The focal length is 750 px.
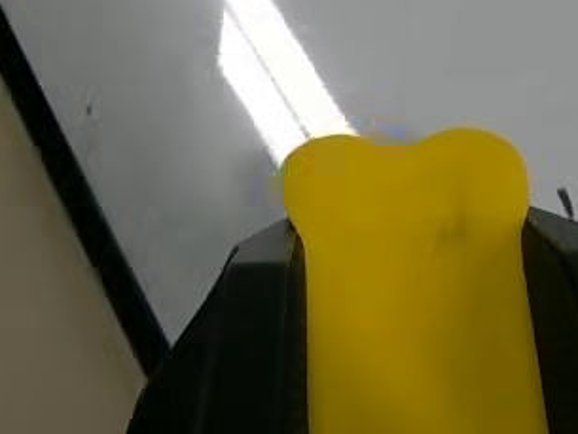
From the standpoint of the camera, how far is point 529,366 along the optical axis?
0.271 ft

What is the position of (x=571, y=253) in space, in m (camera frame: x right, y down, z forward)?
(0.030, 0.004, 0.078)

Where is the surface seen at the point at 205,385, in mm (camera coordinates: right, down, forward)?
(-7, 15, 68)

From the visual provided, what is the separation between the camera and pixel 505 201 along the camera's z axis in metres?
0.09

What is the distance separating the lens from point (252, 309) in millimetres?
75

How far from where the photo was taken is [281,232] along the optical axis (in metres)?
0.09

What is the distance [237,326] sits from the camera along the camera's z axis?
0.07m

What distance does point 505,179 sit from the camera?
93 mm

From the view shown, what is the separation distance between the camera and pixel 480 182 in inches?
3.65

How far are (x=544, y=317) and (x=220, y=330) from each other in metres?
0.04

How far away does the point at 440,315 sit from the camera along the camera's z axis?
87 millimetres

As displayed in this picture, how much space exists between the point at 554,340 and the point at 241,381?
3.4 cm

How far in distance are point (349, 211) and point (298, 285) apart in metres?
0.01
